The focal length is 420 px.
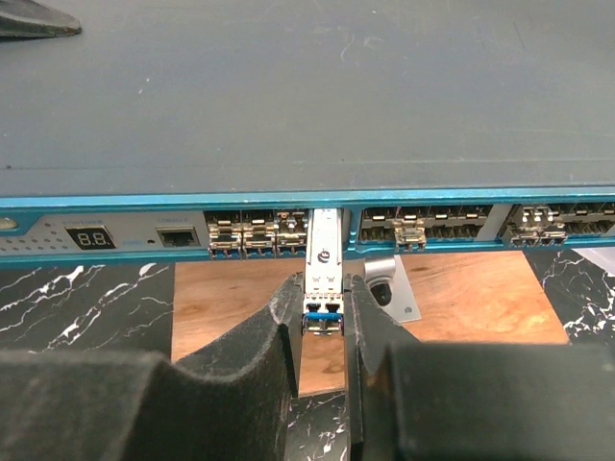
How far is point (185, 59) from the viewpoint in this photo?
230 millimetres

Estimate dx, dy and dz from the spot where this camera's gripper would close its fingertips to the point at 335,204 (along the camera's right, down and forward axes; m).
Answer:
(0.006, -0.030, 0.018)

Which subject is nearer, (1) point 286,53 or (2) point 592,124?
(2) point 592,124

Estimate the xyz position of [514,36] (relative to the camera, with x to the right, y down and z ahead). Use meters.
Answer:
(0.131, -0.122, 0.252)

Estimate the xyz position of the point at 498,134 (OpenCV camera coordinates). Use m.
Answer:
(0.091, -0.046, 0.191)

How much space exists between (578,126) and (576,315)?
0.38 metres

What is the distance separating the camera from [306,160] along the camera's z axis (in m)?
0.18

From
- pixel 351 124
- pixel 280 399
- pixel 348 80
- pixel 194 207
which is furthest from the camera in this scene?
pixel 348 80

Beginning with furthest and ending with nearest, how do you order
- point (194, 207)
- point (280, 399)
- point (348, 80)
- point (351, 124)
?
point (348, 80) > point (351, 124) > point (194, 207) > point (280, 399)

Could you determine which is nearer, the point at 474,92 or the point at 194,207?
the point at 194,207

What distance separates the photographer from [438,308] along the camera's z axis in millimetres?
472

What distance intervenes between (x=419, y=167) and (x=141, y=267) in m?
0.42

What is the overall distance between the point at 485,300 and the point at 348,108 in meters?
0.37

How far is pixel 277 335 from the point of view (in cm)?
9.0

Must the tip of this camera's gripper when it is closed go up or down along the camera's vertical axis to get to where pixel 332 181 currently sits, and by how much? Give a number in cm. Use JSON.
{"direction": "up", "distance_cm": 3.9}

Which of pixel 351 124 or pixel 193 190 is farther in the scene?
pixel 351 124

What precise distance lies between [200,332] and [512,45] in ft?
1.26

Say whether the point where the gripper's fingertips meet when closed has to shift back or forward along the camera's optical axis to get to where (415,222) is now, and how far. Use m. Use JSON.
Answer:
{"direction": "forward", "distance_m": 0.034}

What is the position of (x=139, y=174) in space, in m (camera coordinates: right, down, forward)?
(-0.067, -0.023, 0.174)

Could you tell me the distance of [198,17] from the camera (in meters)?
0.26

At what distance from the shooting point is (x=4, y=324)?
46.5 cm

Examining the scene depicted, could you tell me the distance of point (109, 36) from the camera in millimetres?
243

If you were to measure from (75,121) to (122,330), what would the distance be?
1.062 feet

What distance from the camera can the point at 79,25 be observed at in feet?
0.81

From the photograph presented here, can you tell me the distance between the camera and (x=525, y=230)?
0.594 feet

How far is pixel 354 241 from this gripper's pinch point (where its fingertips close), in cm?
4.4

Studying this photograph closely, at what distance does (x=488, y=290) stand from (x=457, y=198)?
0.37m
